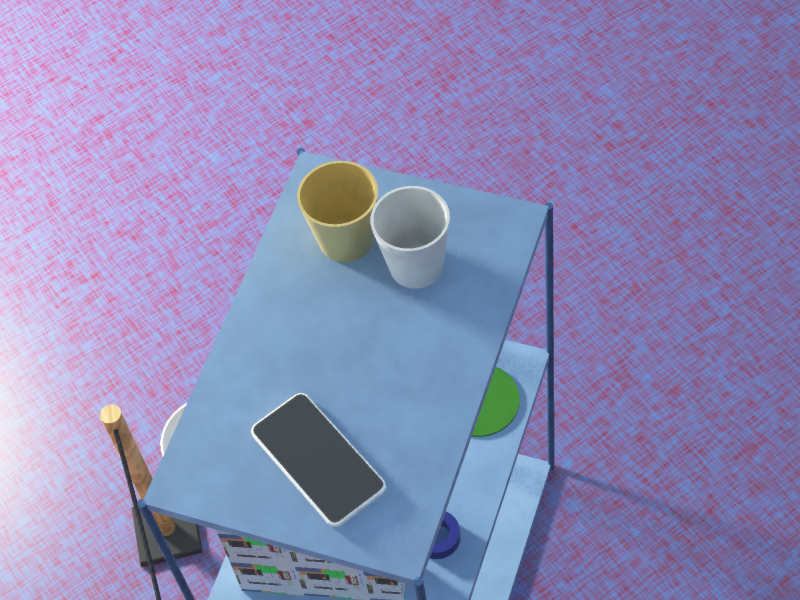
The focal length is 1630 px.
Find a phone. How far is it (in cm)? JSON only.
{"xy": [318, 459], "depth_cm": 164.8}
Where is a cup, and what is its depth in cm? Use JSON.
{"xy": [339, 204], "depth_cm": 179.7}
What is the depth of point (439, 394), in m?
1.687
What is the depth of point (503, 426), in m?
2.011
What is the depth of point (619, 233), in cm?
255.4
